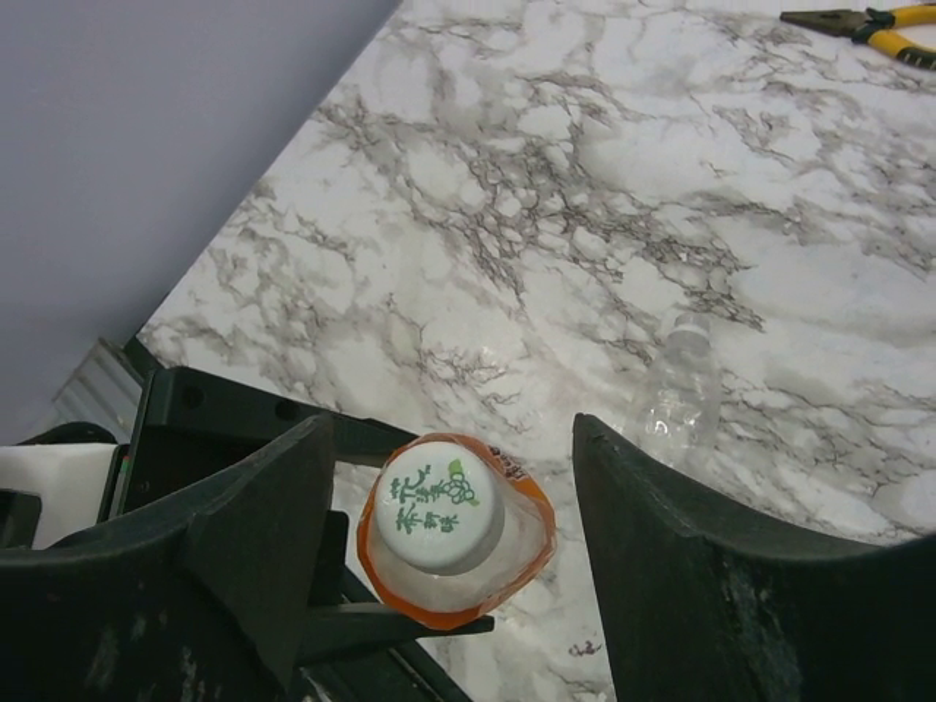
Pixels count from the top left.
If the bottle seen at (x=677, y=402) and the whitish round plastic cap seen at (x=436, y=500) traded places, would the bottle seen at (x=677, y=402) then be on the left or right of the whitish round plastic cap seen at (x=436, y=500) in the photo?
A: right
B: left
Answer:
B
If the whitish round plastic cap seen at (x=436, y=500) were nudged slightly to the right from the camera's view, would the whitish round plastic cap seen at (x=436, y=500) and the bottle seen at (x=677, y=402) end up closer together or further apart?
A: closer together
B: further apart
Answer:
A
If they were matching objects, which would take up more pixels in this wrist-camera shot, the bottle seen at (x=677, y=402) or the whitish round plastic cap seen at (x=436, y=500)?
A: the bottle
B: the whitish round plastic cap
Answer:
B
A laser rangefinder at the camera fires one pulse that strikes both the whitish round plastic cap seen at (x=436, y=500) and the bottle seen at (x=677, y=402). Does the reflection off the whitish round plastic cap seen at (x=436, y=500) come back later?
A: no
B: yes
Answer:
A
